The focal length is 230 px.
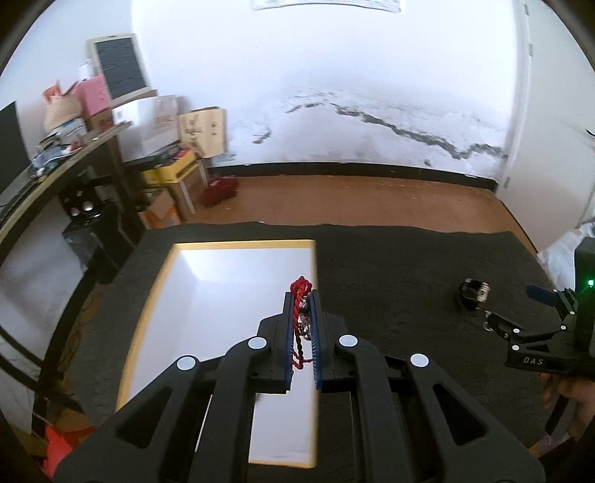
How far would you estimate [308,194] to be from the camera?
146.7 cm

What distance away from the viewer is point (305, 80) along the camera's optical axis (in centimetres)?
118.5

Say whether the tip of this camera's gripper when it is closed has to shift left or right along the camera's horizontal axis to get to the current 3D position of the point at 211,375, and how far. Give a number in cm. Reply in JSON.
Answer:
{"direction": "left", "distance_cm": 3.0}

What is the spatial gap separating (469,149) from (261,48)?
1.66 metres

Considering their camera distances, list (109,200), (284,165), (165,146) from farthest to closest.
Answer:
(284,165)
(165,146)
(109,200)

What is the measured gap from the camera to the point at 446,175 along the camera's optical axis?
1.47 metres

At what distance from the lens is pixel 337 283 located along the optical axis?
16.53 inches

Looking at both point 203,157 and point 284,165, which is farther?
point 284,165

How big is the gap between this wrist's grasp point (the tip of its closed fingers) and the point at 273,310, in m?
0.27

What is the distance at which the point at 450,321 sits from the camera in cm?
33.1

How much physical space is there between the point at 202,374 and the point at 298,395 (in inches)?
10.78

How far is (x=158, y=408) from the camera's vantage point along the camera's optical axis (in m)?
0.05

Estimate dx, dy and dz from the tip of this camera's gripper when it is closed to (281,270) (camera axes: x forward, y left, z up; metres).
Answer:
(0.268, 0.030, -0.016)

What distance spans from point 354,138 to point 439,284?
1307 mm

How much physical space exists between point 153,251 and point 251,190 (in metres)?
1.11

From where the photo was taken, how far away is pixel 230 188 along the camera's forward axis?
147.3 cm

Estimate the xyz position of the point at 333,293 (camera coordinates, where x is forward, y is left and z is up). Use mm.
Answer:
(404, -63, -95)

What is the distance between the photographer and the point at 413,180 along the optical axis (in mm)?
1554

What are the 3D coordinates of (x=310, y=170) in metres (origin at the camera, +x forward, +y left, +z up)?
(1.619, -0.087, 0.519)

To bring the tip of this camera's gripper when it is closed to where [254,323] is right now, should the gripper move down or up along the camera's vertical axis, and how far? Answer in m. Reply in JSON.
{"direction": "down", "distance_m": 0.105}

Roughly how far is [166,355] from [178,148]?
4.180 feet

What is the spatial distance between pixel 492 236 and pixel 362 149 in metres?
1.18

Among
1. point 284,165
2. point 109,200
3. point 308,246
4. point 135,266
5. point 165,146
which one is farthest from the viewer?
point 284,165

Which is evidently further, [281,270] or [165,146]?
[165,146]

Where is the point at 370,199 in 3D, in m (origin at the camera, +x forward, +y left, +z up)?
(1.392, -0.457, 0.265)

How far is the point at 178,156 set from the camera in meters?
1.14

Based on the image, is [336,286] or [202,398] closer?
[202,398]
